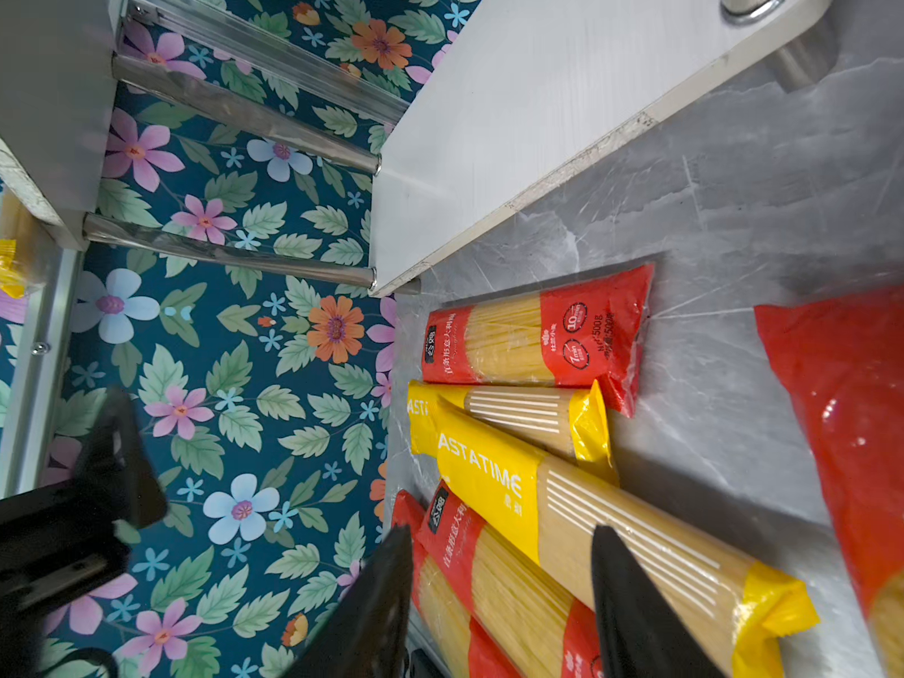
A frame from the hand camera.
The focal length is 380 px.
Is the yellow spaghetti pack at (738, 603) rightward of where the gripper currently is? Return a boolean.
true
Tell me the along-axis distance from the gripper's tips to the yellow spaghetti pack at (738, 603). [centimetres] No need to be exact. Spell it out.
three centimetres
My hand camera: how far up or down to the long red spaghetti pack at (892, 365) from my aim, in centimetres? No need to be exact. Spell it out.
two centimetres up
Estimate how far the long red spaghetti pack at (892, 365) sits to the left or right of the gripper tips. [centimetres] No need to be exact. Spell it out.
thirteen centimetres right
How far ahead of the fingertips is the long red spaghetti pack at (892, 365), measured along the gripper's pointing direction, in centimetres? No need to be exact. Spell it out.
five centimetres
